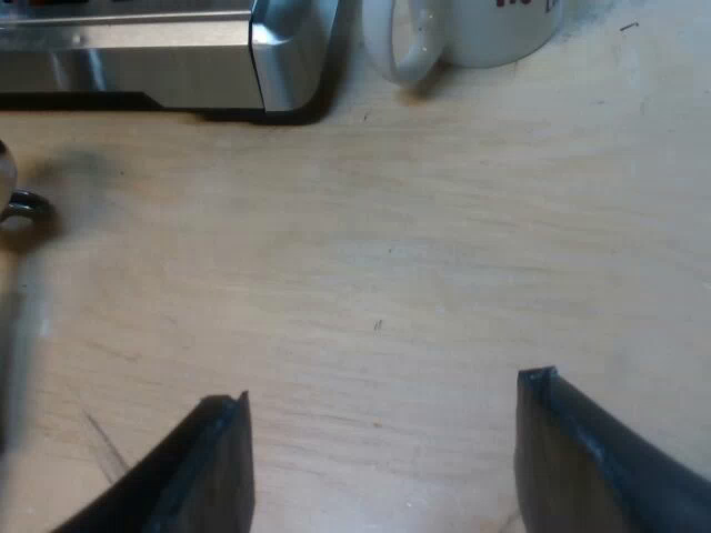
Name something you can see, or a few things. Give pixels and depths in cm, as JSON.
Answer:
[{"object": "white mug", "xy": [472, 33], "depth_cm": 33.0}, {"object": "holder", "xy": [22, 205], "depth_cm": 34.7}, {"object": "wooden table", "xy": [444, 255], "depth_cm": 30.7}]

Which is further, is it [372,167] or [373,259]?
[372,167]

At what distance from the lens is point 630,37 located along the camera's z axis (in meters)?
0.344

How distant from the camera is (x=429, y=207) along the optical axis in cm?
32.0

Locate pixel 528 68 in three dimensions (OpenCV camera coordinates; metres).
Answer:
(0.083, -0.107, 0.347)

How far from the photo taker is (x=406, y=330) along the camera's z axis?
0.963ft

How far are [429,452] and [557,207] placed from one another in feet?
0.409

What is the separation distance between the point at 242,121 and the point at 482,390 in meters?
0.195

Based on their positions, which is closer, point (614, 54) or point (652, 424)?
point (652, 424)

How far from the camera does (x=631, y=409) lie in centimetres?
26.2

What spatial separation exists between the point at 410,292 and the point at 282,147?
11.0 centimetres

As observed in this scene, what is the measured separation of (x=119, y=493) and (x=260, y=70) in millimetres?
272

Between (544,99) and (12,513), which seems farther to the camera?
(544,99)

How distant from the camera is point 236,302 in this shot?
0.315 metres

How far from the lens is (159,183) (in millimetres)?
356

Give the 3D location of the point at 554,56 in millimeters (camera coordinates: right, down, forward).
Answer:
(96, -113, 347)

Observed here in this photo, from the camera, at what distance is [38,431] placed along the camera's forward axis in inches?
11.94

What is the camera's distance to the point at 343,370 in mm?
290
